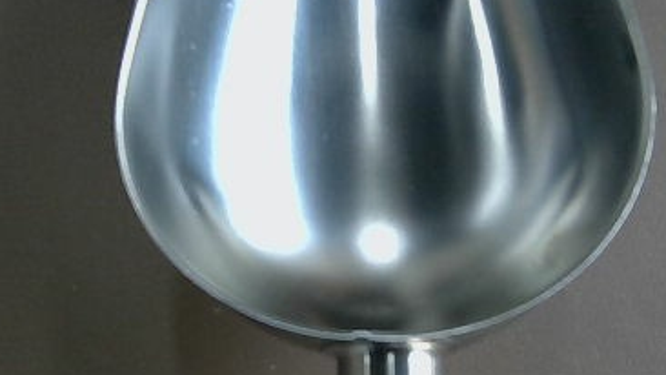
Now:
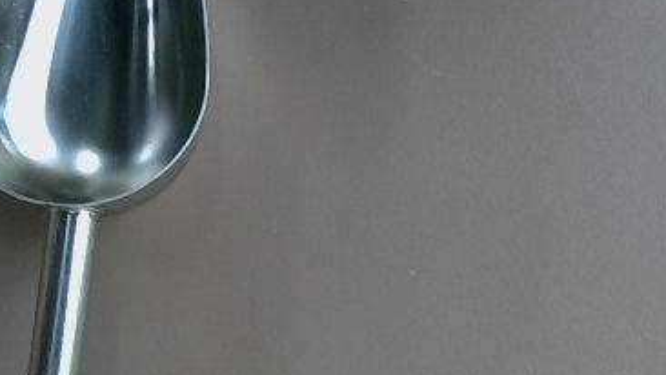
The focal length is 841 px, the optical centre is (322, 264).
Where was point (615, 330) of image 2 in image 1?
out of view
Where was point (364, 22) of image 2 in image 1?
out of view
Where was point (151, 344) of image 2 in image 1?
out of view
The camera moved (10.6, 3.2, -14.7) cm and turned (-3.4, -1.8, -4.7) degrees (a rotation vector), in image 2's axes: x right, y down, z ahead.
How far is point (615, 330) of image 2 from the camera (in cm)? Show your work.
Same point in image 1: out of view, so can't triangulate
Depth ≈ 34.6 cm
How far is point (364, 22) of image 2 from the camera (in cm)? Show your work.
Same point in image 1: out of view, so can't triangulate
Depth ≈ 35.5 cm
